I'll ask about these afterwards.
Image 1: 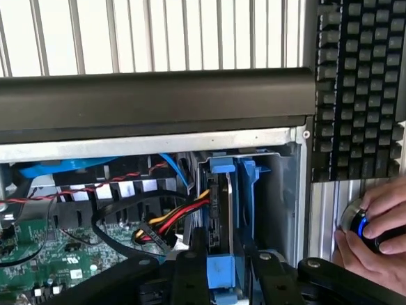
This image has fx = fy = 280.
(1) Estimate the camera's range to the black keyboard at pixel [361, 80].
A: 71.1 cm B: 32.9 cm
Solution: B
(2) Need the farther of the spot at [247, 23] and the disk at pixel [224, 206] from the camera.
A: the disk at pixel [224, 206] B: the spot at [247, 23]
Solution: B
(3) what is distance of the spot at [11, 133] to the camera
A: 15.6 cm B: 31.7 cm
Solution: A
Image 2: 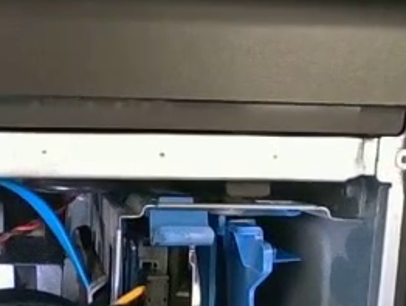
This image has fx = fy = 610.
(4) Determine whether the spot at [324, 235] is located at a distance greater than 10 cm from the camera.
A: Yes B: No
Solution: A
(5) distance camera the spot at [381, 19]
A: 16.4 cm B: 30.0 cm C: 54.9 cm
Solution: A
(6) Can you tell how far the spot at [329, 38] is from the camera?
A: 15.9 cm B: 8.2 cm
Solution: A
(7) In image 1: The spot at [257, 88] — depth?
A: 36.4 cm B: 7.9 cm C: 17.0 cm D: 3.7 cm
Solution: C
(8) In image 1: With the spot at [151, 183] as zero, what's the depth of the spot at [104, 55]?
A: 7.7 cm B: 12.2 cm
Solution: A
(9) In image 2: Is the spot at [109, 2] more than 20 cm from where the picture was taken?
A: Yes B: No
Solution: B
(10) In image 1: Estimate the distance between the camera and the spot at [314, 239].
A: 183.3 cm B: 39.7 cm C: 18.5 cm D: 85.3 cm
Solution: B
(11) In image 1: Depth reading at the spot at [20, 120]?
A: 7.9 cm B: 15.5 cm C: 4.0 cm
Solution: B
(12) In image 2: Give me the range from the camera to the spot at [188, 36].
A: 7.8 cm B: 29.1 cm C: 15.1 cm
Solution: C
